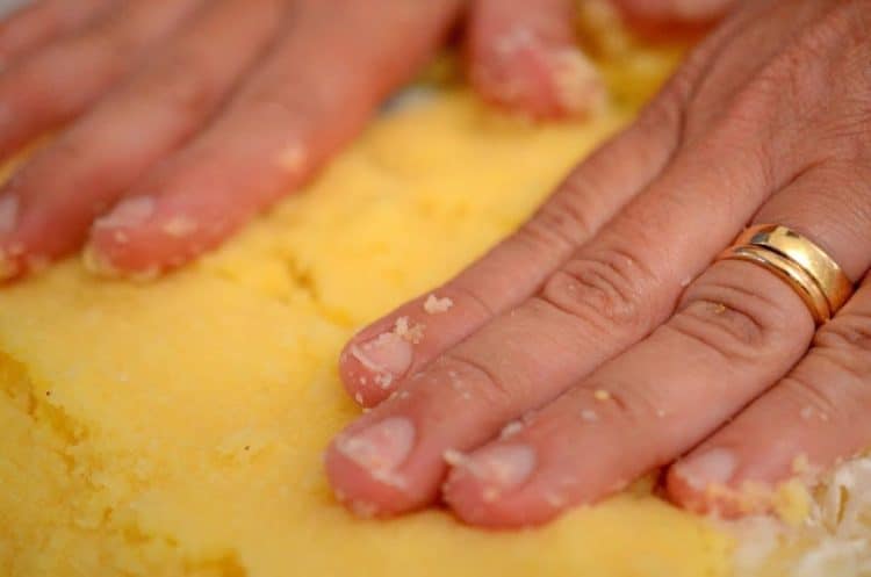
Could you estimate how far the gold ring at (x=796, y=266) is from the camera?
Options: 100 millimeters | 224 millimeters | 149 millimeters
224 millimeters
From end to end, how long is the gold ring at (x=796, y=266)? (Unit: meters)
0.020 meters
